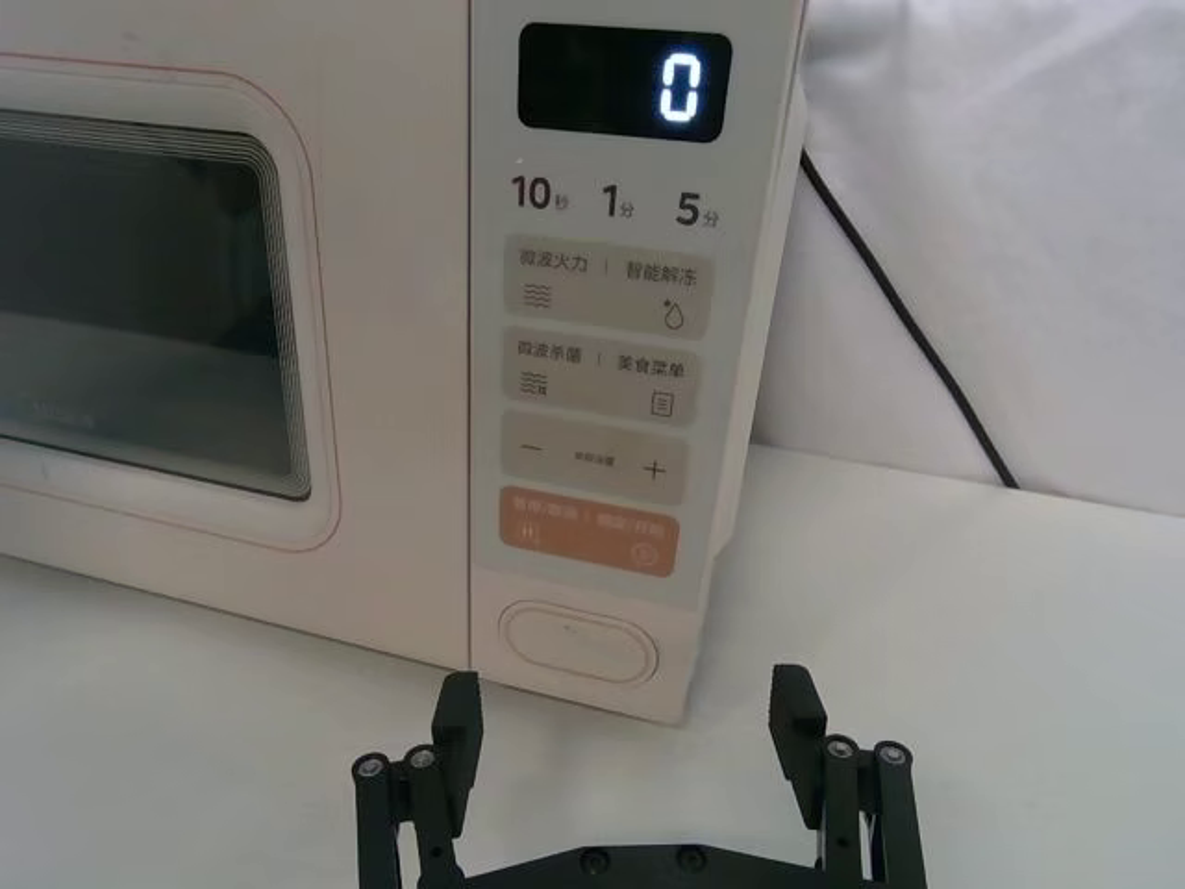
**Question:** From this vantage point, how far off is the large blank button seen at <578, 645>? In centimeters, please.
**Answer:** 25.1 cm

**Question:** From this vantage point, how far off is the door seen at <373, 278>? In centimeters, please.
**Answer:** 21.5 cm

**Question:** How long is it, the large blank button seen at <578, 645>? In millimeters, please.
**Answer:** 55 mm

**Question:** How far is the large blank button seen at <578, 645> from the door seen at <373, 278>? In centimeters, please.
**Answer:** 13.7 cm

